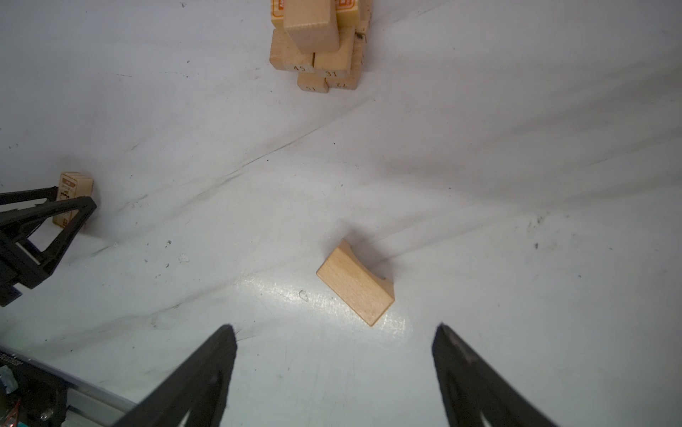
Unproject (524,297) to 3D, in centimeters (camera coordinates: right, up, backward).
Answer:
(15.2, -7.1, -19.0)

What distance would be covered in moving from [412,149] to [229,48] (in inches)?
7.77

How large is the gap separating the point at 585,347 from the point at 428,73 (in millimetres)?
233

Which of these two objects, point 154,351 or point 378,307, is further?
point 154,351

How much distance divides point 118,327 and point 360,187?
325 millimetres

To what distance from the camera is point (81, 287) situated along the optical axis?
29.3 centimetres

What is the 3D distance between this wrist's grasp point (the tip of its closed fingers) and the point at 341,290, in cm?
9.8

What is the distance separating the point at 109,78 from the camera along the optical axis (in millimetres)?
267

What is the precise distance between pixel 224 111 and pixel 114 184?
0.529 feet

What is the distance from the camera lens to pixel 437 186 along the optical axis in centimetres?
19.9

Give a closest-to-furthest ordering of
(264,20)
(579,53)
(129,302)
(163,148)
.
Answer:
(579,53)
(264,20)
(163,148)
(129,302)

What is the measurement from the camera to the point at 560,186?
0.592ft

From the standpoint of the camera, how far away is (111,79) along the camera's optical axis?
0.875 feet

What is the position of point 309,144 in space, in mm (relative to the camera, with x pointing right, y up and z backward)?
(-22, 50, -221)

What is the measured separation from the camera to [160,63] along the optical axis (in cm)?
25.2

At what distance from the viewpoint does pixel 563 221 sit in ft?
0.595

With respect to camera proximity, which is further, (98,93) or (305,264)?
(98,93)

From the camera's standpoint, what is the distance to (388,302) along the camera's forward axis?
183mm

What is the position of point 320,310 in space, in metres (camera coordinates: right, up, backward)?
(-0.012, -0.096, -0.228)

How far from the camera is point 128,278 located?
0.276 meters

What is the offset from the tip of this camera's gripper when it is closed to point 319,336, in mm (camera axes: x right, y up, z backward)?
(-12, -70, -135)

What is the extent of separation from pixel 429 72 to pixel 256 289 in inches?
9.57

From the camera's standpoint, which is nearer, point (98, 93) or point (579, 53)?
point (579, 53)

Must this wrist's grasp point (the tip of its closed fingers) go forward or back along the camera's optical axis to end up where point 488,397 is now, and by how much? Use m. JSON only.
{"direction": "back", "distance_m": 0.031}

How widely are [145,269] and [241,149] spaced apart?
174 mm

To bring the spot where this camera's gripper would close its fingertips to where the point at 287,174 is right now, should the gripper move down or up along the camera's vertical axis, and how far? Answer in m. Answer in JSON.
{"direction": "up", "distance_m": 0.076}

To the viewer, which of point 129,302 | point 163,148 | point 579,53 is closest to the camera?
point 579,53
